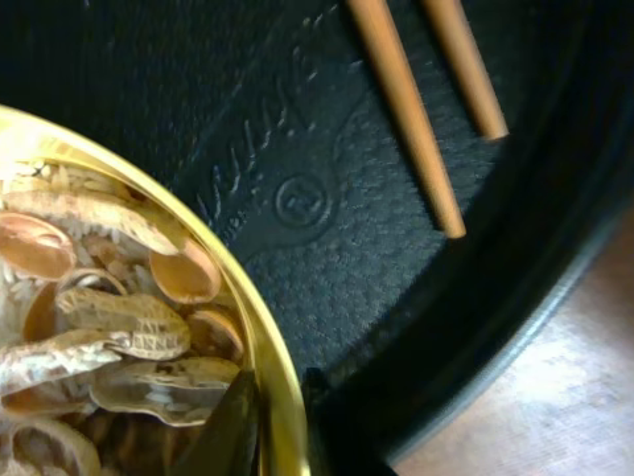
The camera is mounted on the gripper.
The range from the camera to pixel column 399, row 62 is 4.4 inches.
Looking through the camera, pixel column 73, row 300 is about 4.0 inches away.
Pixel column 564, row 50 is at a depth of 4.6 inches.
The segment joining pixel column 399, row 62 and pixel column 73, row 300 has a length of 4.0 inches.
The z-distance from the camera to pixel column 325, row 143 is 4.5 inches.
